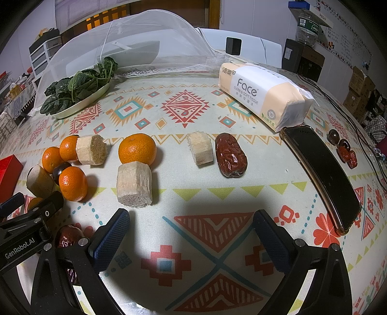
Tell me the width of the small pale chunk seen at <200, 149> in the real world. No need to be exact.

roughly 2 cm

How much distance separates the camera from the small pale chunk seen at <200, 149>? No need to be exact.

roughly 12 cm

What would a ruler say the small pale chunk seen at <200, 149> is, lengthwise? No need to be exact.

roughly 3 cm

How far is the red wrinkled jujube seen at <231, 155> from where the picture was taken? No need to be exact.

roughly 12 cm

